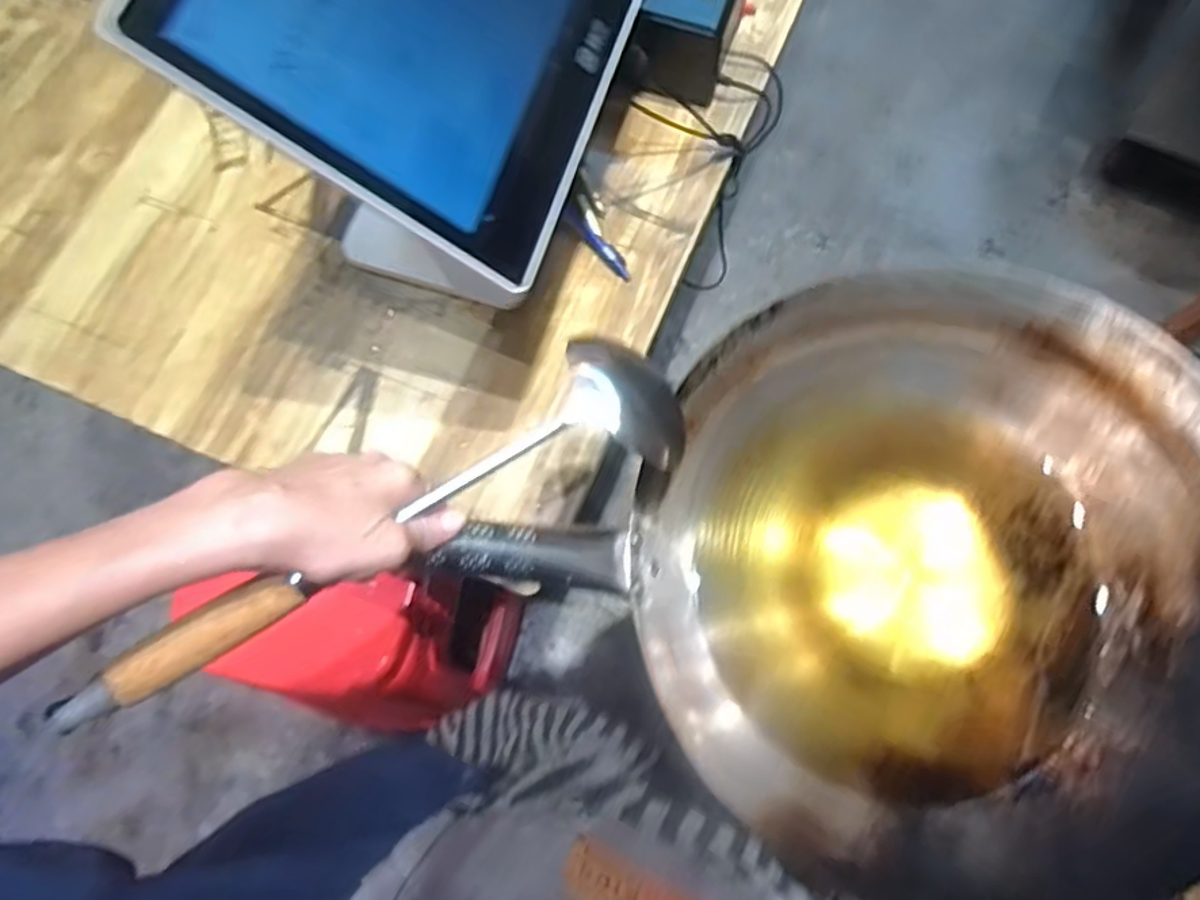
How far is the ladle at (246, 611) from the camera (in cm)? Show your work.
Endpoints: (46, 712), (686, 431)
Real span ≈ 36.7 cm
Span in the image = √((686 - 46)² + (712 - 431)²) = 699 px
Focal length ≈ 770 px
Depth = focal length · real span / span in the image = 770 · 36.7 / 699 = 40.4 cm
